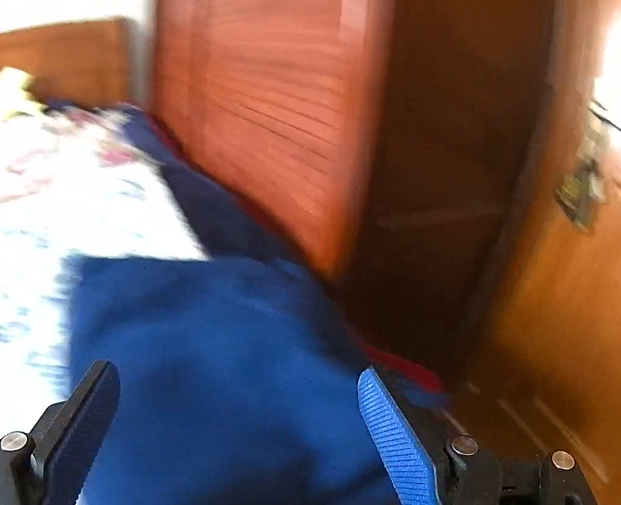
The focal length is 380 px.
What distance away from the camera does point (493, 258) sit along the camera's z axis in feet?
2.818

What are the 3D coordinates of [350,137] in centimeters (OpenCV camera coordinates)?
(5.7, -15.1, 48.3)

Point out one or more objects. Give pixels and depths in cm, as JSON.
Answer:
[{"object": "folded blue garment", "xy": [225, 399], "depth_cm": 21.5}]

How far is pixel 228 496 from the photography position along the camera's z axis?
0.538ft

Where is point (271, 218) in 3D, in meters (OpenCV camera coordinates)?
(-0.075, -0.066, 0.720)

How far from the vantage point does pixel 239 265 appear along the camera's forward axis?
38.0cm

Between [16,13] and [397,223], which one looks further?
[16,13]

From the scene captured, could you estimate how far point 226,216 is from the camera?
637 millimetres

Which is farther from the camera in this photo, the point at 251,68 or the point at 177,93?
the point at 177,93

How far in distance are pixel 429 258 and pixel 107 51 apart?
183.8cm

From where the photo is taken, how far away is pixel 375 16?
15.53 inches

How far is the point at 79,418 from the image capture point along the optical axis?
75 millimetres

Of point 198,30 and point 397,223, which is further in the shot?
point 198,30

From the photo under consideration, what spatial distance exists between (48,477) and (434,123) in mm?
582

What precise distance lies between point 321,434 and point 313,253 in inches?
16.83

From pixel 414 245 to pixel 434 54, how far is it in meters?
0.318

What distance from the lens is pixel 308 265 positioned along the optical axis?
0.633 meters

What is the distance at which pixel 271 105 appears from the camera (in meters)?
0.643
